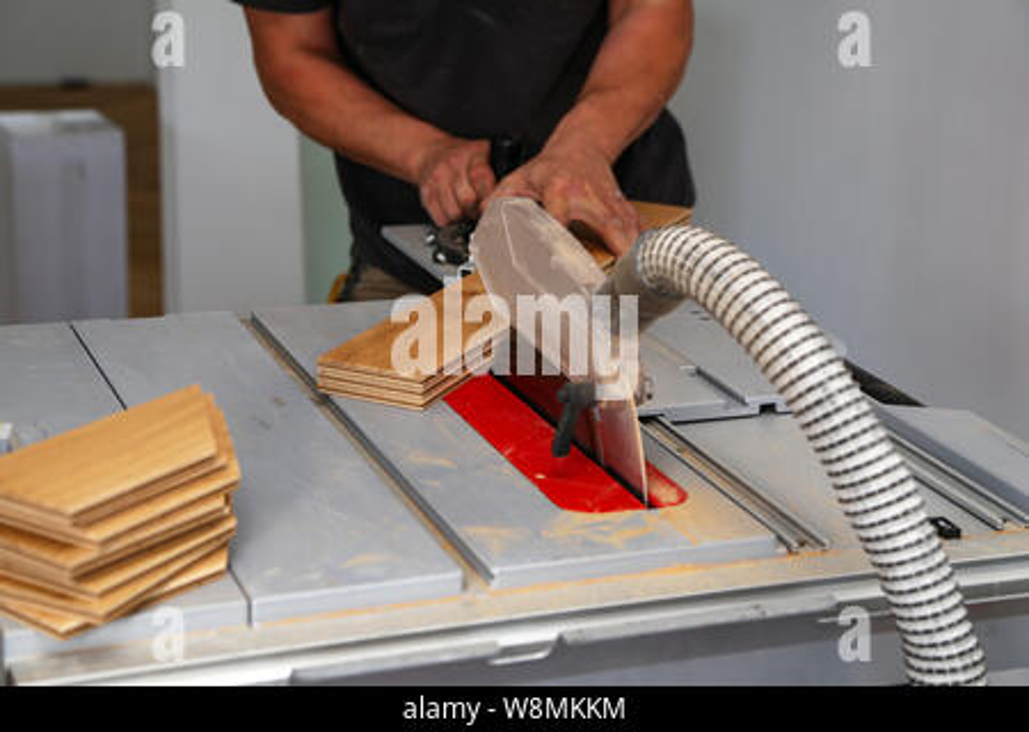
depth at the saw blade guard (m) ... 2.3
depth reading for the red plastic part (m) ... 2.3
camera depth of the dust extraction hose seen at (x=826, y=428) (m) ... 1.9
